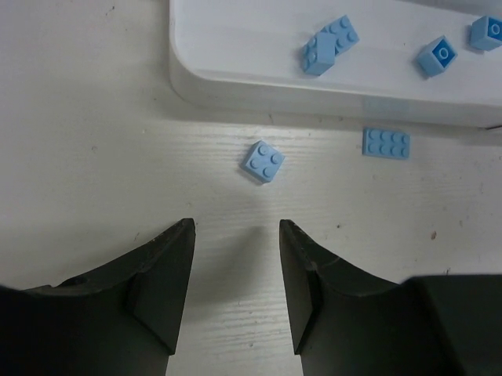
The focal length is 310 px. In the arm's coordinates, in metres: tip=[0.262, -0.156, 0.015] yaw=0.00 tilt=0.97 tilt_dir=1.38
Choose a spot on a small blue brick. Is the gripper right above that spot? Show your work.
Small blue brick: at (384, 144)
Where the gripper would land: (236, 224)
Offset right in the picture: about 0.090 m
Offset up in the picture: about 0.047 m
Picture right, in the arm's axes = (cos(yaw), sin(yaw)) = (cos(0.00), sin(0.00)) = (1.000, 0.000)
Picture up, in the arm's axes = (-sin(yaw), cos(yaw)) = (0.000, 1.000)
Move = offset right * picture right + offset up * picture up = 0.090 * (1.000, 0.000) + 0.047 * (0.000, 1.000) = (0.090, 0.047) m
Target = tip + move = (0.262, -0.156) + (0.090, 0.047) = (0.352, -0.109) m
Length of the move = sqrt(0.090^2 + 0.047^2) = 0.102 m
Lined up (within 0.02 m)? 0.102 >= 0.02, so no
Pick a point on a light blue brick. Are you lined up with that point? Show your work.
Light blue brick: at (436, 56)
Where the gripper would land: (236, 224)
Offset right in the picture: about 0.119 m
Offset up in the picture: about 0.099 m
Picture right, in the arm's axes = (cos(yaw), sin(yaw)) = (cos(0.00), sin(0.00)) = (1.000, 0.000)
Picture up, in the arm's axes = (-sin(yaw), cos(yaw)) = (0.000, 1.000)
Move = offset right * picture right + offset up * picture up = 0.119 * (1.000, 0.000) + 0.099 * (0.000, 1.000) = (0.119, 0.099) m
Target = tip + move = (0.262, -0.156) + (0.119, 0.099) = (0.381, -0.057) m
Length of the move = sqrt(0.119^2 + 0.099^2) = 0.155 m
Lined up (within 0.02 m)? 0.155 >= 0.02, so no
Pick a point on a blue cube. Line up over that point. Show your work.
Blue cube: at (318, 55)
Where the gripper would land: (236, 224)
Offset right in the picture: about 0.038 m
Offset up in the picture: about 0.085 m
Picture right, in the arm's axes = (cos(yaw), sin(yaw)) = (cos(0.00), sin(0.00)) = (1.000, 0.000)
Picture up, in the arm's axes = (-sin(yaw), cos(yaw)) = (0.000, 1.000)
Move = offset right * picture right + offset up * picture up = 0.038 * (1.000, 0.000) + 0.085 * (0.000, 1.000) = (0.038, 0.085) m
Target = tip + move = (0.262, -0.156) + (0.038, 0.085) = (0.300, -0.071) m
Length of the move = sqrt(0.038^2 + 0.085^2) = 0.093 m
Lined up already (within 0.02 m)? 0.093 >= 0.02, so no
